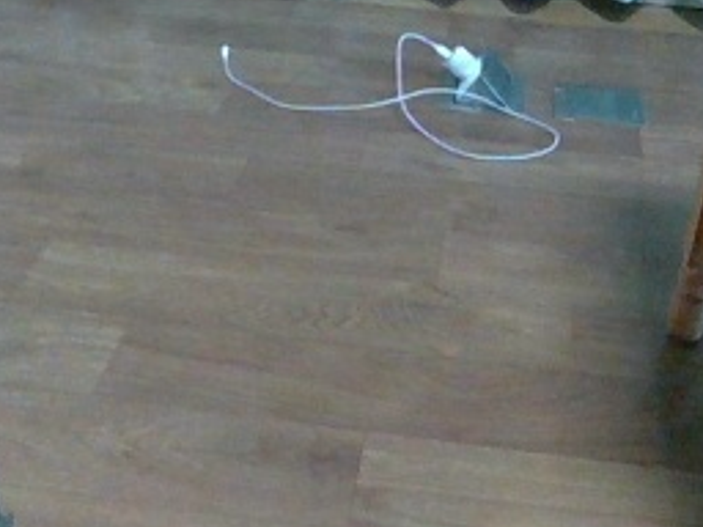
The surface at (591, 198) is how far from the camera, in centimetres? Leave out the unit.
127

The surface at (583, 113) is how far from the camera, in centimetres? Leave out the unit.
146

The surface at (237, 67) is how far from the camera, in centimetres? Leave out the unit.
153

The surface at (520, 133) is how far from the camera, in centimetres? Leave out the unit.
141

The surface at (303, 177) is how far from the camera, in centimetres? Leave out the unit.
128

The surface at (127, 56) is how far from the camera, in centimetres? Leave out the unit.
155

